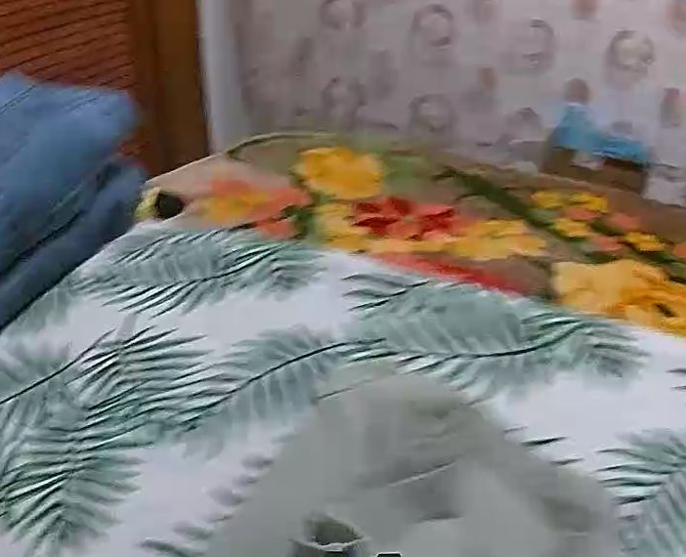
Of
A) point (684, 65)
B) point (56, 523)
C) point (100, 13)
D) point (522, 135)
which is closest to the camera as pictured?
point (56, 523)

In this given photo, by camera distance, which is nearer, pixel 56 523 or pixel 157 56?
pixel 56 523

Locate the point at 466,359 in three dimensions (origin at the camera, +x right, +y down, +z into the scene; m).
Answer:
(0.067, 0.043, 0.324)

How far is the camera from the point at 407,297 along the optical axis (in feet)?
1.241

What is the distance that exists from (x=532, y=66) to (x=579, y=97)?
177mm

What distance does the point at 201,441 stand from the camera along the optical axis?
27.6 centimetres

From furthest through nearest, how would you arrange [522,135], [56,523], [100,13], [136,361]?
1. [522,135]
2. [100,13]
3. [136,361]
4. [56,523]

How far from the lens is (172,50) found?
1431 millimetres

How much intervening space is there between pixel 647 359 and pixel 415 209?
2.749 ft

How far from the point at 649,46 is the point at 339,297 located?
67.93 inches

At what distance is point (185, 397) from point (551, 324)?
0.215 m

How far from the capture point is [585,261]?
1.003m

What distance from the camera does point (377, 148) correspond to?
1.426m

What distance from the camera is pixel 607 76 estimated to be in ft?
5.648

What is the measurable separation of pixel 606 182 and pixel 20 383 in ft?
5.536

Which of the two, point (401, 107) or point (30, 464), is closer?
point (30, 464)

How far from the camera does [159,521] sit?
0.767 ft

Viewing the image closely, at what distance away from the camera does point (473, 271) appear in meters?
0.945

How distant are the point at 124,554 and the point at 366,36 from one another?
201.3 centimetres

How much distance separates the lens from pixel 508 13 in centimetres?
176.6

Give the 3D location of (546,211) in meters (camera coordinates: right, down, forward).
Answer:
(0.401, -0.146, 1.175)

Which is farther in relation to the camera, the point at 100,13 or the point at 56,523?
the point at 100,13

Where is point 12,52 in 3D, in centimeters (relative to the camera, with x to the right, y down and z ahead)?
(-56.3, -42.8, 90.4)
